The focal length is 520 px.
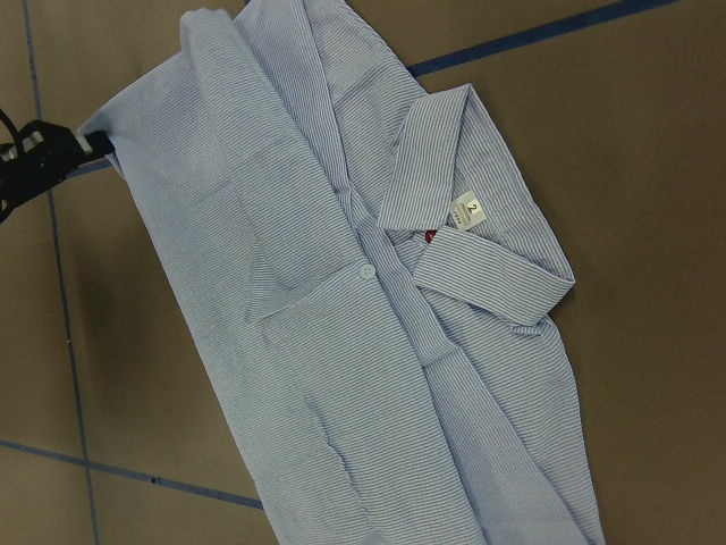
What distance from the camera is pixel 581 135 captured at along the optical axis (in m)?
0.351

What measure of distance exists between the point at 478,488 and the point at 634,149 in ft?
0.863

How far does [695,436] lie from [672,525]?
0.211 feet

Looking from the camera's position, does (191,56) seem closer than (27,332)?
Yes

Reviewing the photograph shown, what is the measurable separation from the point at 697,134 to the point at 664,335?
0.127 m

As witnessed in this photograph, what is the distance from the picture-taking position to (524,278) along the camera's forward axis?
1.208 ft

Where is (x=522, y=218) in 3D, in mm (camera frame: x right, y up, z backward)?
(112, 37, -372)

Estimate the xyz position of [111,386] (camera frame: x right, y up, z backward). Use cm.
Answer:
(-31.3, -14.4, -65.0)

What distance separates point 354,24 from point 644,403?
13.99 inches

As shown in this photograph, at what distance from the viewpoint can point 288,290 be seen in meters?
0.447

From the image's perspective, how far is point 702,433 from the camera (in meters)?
0.333

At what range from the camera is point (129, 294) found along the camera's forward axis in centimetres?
61.3

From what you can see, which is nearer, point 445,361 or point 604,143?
point 604,143

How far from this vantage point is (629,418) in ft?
1.161

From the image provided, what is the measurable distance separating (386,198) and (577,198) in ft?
0.459

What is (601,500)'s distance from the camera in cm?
36.7

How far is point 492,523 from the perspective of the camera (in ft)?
1.284

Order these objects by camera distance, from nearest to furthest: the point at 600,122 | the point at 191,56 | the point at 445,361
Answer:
1. the point at 600,122
2. the point at 445,361
3. the point at 191,56

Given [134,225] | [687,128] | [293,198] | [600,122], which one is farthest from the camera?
[134,225]

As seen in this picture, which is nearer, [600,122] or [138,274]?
[600,122]

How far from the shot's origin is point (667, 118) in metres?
0.325

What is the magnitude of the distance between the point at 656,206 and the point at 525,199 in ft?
0.267

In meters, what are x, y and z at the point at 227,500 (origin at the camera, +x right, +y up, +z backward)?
(-0.148, -0.247, -0.566)
